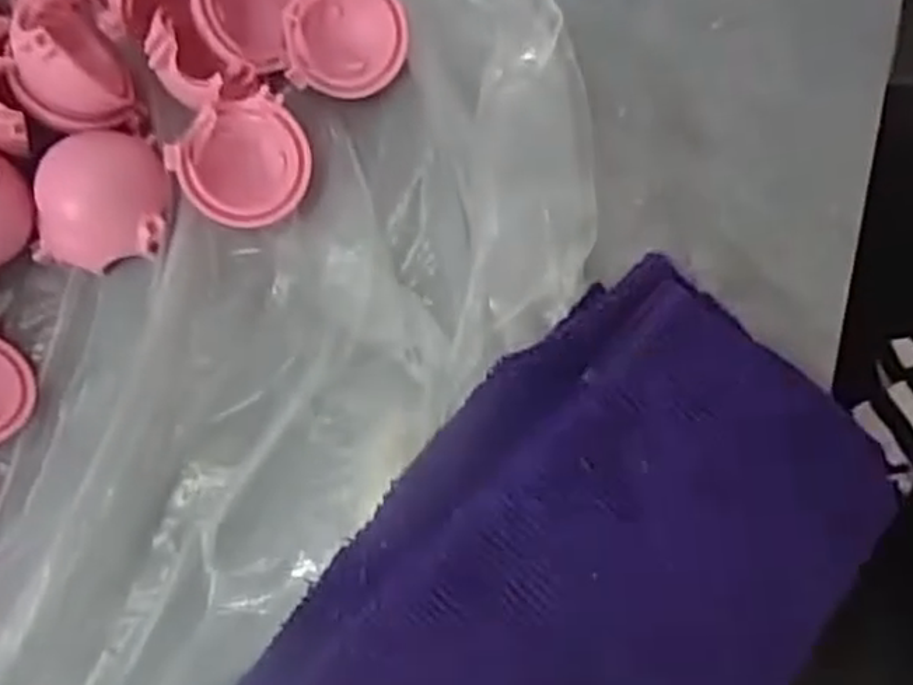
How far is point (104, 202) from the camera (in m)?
0.208
